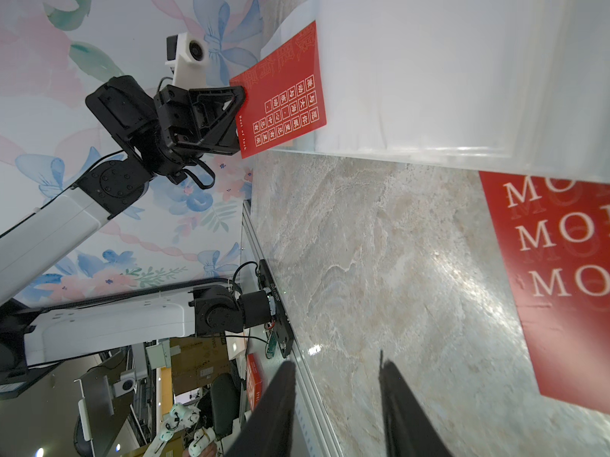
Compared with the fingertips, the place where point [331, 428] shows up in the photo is lower.
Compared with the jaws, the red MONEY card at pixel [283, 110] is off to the left.
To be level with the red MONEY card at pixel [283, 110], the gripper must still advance 24.6 centimeters.
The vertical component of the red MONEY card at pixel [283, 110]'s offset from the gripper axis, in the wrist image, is 7.1 centimeters up.
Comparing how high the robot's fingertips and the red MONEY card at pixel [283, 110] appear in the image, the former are lower.
